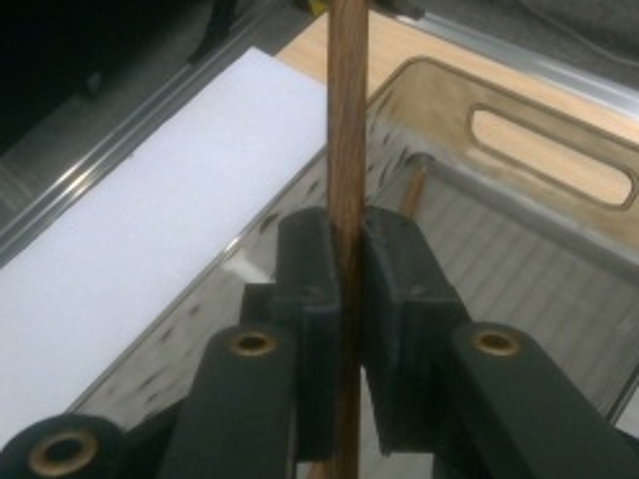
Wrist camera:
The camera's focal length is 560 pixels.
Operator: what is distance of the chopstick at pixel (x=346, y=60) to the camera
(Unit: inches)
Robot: approx. 3.7 inches
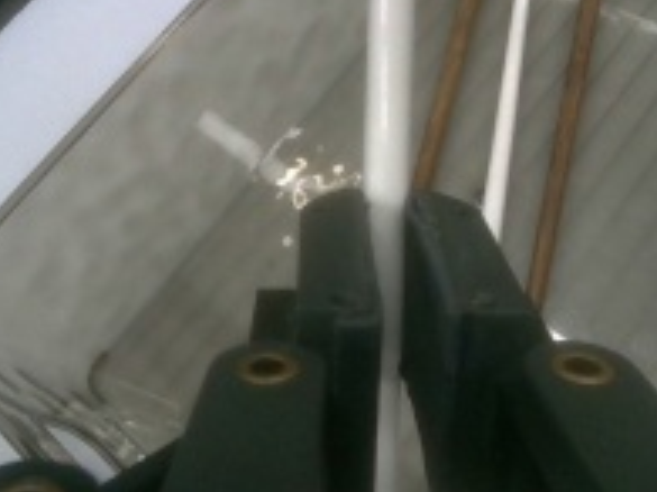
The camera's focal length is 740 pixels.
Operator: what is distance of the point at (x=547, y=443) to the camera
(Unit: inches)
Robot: approx. 2.5 inches
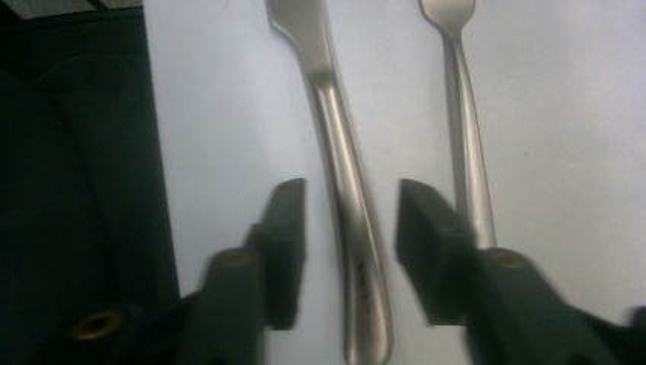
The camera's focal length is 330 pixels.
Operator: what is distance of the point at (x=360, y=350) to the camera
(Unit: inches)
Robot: approx. 4.7 inches
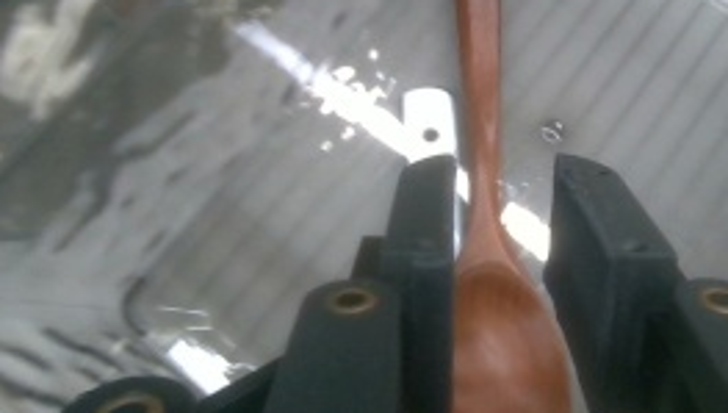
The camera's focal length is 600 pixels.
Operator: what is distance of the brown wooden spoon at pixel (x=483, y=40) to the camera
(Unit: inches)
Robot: approx. 7.5 inches
